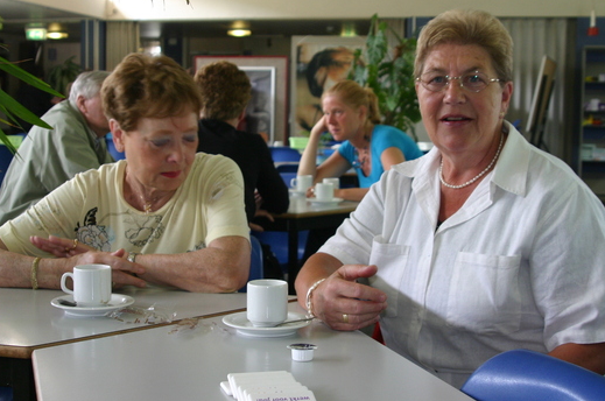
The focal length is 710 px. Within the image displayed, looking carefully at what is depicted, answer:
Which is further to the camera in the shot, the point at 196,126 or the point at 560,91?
the point at 560,91

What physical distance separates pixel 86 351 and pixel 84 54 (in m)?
11.7

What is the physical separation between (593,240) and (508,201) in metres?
0.20

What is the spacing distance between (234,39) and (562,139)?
726cm

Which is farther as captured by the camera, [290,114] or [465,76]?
[290,114]

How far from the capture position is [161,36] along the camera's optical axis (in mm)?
13794

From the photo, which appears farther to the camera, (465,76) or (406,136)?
(406,136)

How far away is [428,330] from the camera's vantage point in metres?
1.62

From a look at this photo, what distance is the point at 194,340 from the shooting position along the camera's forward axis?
1.37 metres

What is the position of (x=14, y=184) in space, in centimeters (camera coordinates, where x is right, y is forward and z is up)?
(-119, 292, 6)

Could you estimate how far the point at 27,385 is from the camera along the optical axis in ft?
4.21

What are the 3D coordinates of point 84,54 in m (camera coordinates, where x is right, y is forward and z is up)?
(-3.75, 12.19, 2.51)

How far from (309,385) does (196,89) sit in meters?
1.17

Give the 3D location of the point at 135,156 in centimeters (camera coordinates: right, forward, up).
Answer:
(-48, 205, 13)

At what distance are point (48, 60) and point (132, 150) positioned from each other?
563 inches

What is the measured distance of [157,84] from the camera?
2.02 m

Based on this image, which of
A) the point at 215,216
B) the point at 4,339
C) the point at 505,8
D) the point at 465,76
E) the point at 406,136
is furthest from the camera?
the point at 505,8

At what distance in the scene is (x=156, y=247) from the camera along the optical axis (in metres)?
2.04

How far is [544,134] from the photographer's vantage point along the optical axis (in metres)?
11.8

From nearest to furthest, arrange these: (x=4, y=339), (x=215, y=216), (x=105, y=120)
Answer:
(x=4, y=339), (x=215, y=216), (x=105, y=120)

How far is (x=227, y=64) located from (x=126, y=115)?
117 centimetres

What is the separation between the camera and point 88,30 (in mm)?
12143

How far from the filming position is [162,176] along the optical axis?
6.70ft
